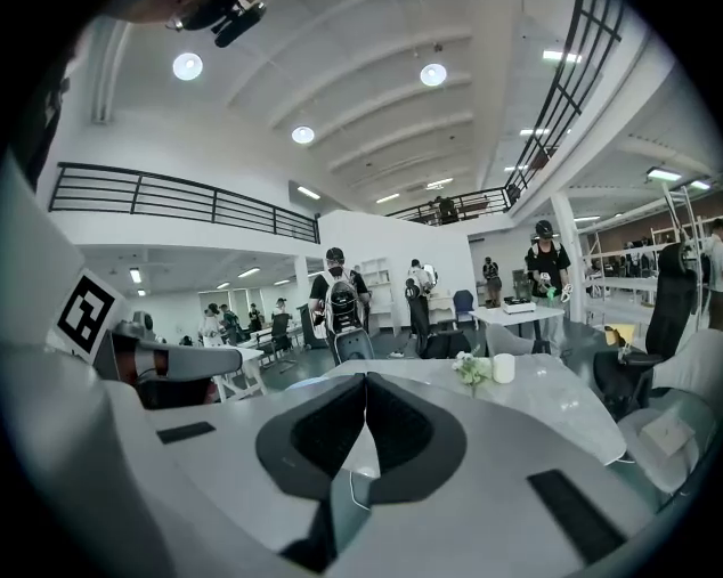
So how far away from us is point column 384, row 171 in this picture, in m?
6.167
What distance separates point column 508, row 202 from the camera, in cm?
404.3
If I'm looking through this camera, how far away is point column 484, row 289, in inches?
178.4
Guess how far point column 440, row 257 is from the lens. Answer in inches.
144.7
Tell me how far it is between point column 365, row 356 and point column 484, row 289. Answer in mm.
4795
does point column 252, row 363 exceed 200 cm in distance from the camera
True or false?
false
